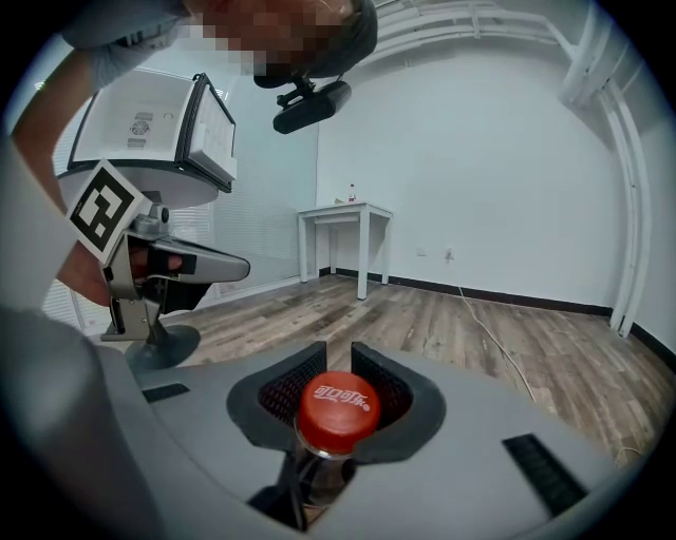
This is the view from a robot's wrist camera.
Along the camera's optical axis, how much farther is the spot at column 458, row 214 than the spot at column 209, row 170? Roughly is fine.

670 mm.

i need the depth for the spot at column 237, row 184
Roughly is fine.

1058 mm.

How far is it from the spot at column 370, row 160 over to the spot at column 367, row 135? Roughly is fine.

335 mm.

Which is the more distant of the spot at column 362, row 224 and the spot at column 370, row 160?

The spot at column 370, row 160.

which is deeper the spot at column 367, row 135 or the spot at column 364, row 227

The spot at column 367, row 135.

